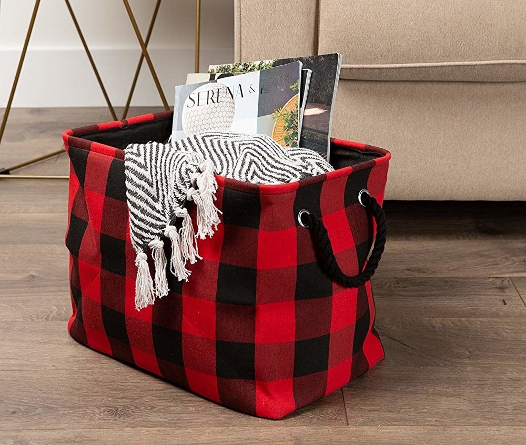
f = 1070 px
I'd like to know the width of the black rope handle at 328,247. Use m. A rough figure will do. -> 0.1 m
The plaid storage bin at 241,282 is bigger or the knotted tassel at 205,200 is bigger? -> the plaid storage bin
Checking: how far is the black rope handle at 328,247 from my camera right now (m)? A rough figure will do. -> 1.3 m
